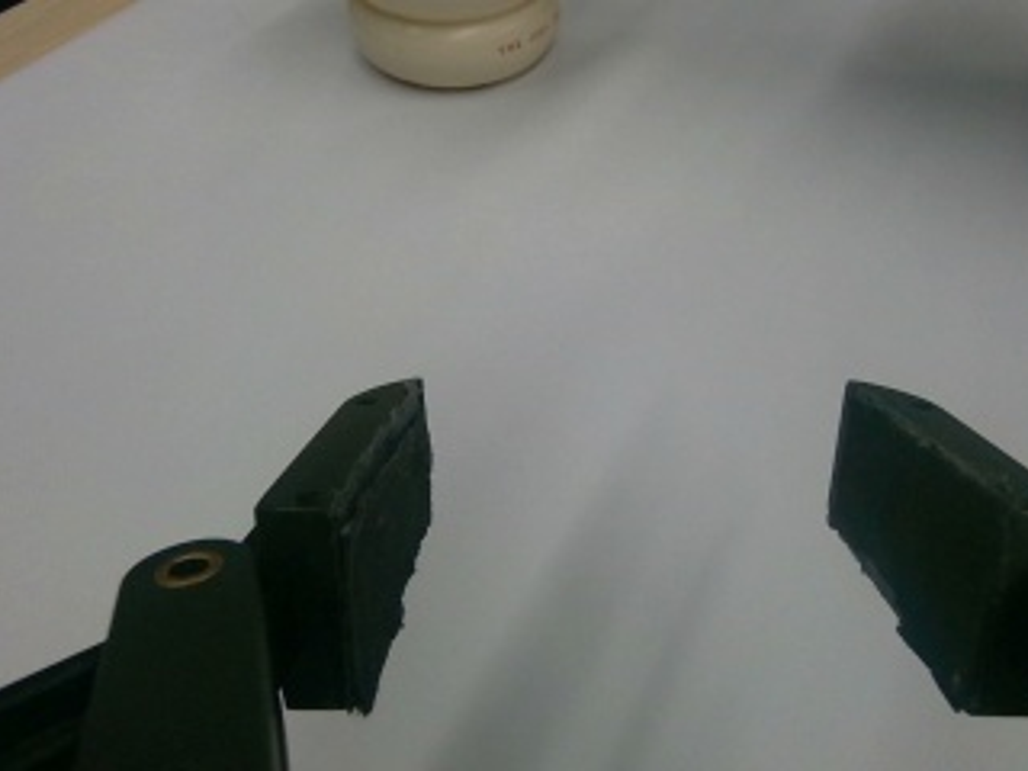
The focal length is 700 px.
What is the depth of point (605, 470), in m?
0.216
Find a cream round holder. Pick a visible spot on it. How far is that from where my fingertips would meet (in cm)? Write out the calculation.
Where the fingertips would meet: at (635, 425), depth ≈ 11.2 cm
Cream round holder: at (441, 53), depth ≈ 30.6 cm
Ahead = object depth - fingertip depth = 30.6 - 11.2 = 19.4 cm
Right of the fingertips ≈ -6.7 cm
Down from the fingertips ≈ -15.3 cm
Total distance = √(ahead² + right² + down²) = √(19.4² + (-6.7)² + (-15.3)²) = 25.6 cm
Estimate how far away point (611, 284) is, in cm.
26.0
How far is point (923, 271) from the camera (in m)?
0.267
